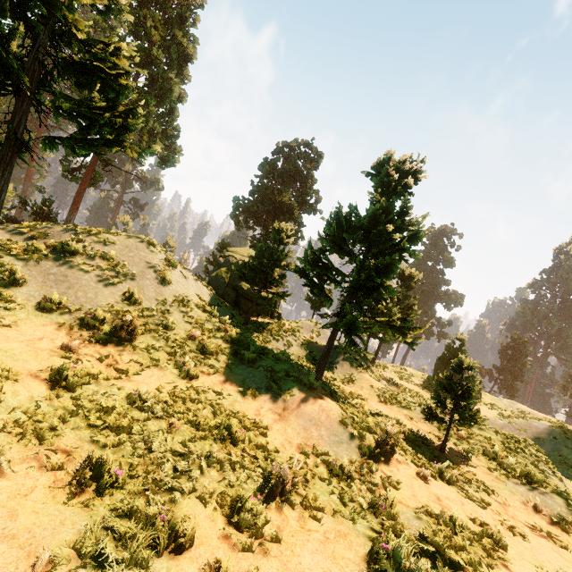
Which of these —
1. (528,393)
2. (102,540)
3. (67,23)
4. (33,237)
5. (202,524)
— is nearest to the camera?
(102,540)

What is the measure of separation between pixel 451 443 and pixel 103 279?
1467 centimetres

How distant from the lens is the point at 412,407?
13.7 metres

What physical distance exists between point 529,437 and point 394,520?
1136 inches

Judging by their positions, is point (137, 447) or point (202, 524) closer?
point (202, 524)

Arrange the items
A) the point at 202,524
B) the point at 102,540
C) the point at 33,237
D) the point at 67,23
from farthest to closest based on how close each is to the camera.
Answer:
the point at 33,237, the point at 67,23, the point at 202,524, the point at 102,540

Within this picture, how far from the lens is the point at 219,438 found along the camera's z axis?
6262 millimetres

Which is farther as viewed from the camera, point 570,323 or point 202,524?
point 570,323

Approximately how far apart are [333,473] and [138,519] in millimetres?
4259

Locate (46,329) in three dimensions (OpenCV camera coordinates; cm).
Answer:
(-648, 117, 772)

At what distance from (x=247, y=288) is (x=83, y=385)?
12205mm

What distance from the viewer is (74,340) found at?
7.83 metres

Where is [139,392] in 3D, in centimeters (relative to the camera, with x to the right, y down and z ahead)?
(-331, 242, 648)

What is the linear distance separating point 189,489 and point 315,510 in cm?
239

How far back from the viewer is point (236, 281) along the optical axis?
732 inches

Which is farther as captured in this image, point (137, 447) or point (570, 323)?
point (570, 323)

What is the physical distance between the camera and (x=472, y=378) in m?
10.2

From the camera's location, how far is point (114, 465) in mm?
4391

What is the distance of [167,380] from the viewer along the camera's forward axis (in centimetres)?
781

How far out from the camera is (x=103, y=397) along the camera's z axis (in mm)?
6125

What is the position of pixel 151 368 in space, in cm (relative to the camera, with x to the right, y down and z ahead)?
(-374, 230, 795)

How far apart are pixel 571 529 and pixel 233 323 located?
45.1 ft

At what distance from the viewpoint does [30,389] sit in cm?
549
